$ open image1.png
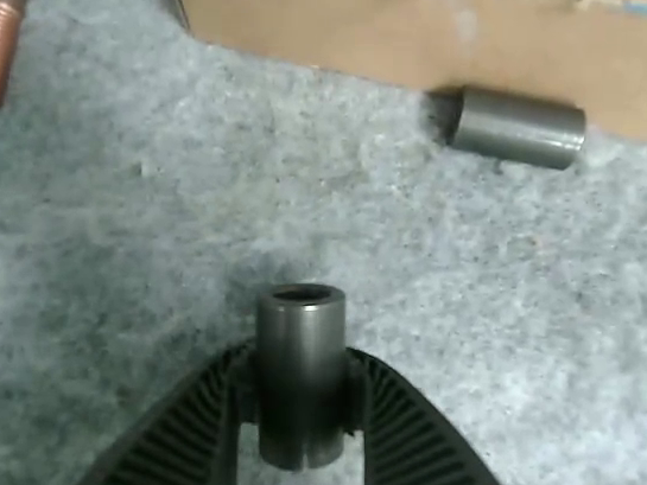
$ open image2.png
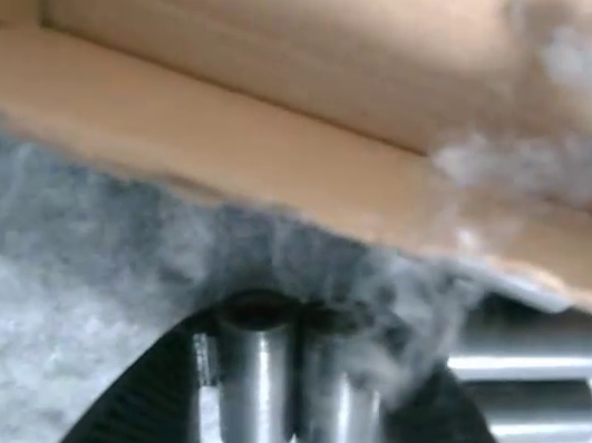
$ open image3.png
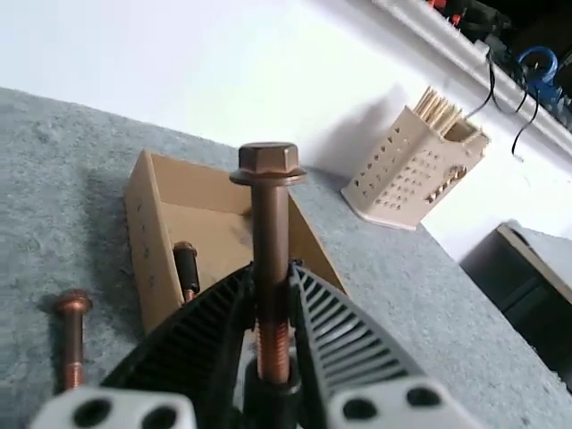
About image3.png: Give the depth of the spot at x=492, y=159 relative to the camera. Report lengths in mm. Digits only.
905
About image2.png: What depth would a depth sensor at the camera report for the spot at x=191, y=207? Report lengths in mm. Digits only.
105
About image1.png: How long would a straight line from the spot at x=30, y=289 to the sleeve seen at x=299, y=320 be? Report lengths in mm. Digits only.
80
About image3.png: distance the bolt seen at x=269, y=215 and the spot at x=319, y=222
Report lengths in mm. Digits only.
440
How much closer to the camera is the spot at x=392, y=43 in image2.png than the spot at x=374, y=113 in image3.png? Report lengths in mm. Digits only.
563
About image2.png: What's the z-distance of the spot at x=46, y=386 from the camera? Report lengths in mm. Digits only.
125
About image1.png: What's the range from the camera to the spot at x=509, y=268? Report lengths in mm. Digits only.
151
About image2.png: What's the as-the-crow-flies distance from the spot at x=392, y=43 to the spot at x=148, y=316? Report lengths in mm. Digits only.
79
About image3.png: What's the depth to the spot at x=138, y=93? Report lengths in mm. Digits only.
462
